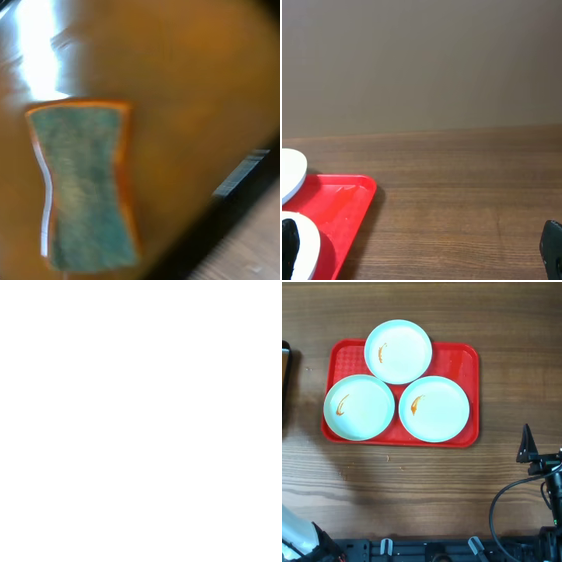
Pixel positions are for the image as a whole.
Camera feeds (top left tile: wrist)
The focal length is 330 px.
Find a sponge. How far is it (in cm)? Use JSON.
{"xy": [83, 186], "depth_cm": 21.5}
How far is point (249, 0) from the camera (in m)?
0.222
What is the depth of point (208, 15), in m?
0.218
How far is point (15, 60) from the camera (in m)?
0.203
